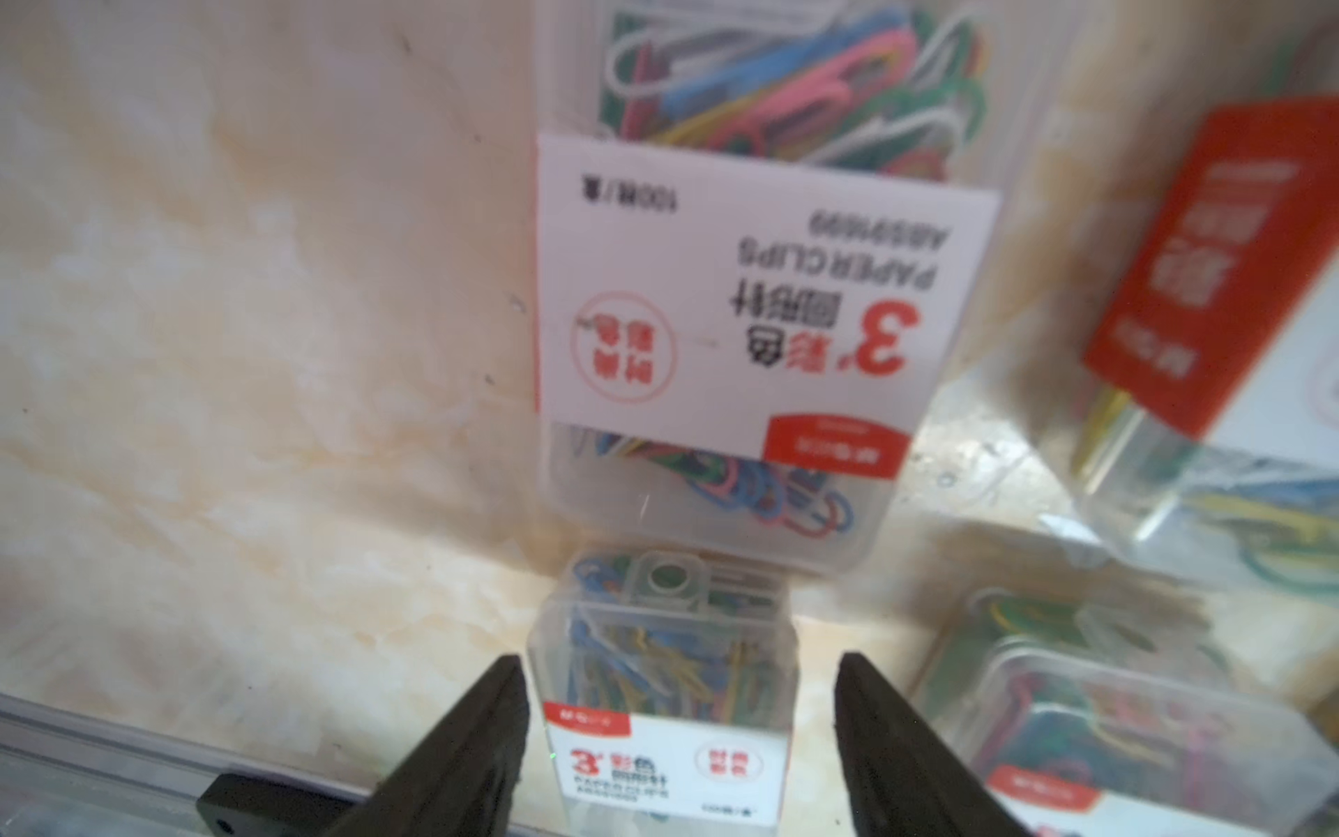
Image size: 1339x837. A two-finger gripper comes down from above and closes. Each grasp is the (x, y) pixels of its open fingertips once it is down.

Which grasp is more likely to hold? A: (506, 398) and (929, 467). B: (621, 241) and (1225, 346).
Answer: A

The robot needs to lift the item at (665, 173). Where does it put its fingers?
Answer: [[511, 323], [957, 393]]

